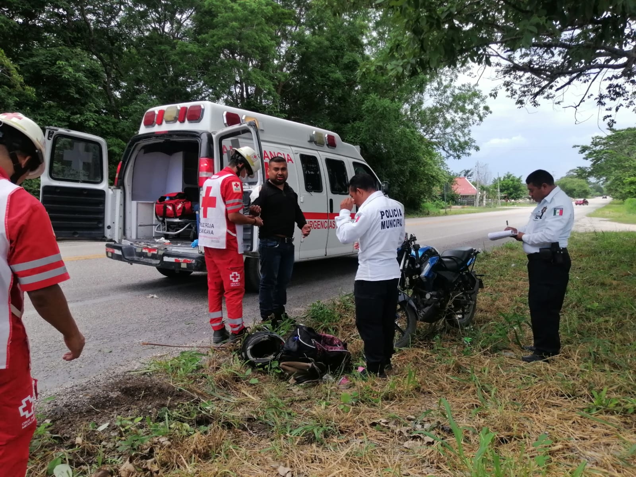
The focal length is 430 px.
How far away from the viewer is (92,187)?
602 cm

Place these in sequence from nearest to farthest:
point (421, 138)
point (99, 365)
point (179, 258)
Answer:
point (99, 365), point (179, 258), point (421, 138)

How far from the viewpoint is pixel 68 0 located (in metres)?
15.0

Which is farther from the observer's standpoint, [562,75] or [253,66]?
[253,66]

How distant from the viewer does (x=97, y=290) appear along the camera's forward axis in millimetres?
6438

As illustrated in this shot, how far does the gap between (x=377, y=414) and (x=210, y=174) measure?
378cm

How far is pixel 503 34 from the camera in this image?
18.0 ft

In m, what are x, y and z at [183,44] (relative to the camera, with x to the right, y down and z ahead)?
(-4.82, -6.93, 15.51)

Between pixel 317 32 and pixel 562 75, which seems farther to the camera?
pixel 317 32

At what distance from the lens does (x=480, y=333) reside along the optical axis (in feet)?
14.3

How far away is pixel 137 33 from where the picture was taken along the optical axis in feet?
55.9

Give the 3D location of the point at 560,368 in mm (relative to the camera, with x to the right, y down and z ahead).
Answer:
(1948, 1042, 3482)

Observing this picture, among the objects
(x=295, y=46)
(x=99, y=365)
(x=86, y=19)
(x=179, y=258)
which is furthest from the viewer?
(x=295, y=46)

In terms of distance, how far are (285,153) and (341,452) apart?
16.0 feet

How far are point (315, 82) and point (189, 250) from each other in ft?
52.2

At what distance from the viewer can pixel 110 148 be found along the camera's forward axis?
14.7 m

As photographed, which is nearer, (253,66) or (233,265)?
(233,265)

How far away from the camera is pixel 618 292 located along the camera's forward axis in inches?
231

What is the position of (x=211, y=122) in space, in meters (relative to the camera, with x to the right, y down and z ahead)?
(-1.45, -1.57, 5.89)

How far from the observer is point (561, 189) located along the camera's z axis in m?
3.95

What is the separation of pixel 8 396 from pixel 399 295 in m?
3.16

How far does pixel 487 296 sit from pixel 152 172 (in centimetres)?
570

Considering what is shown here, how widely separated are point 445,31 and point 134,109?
1347cm
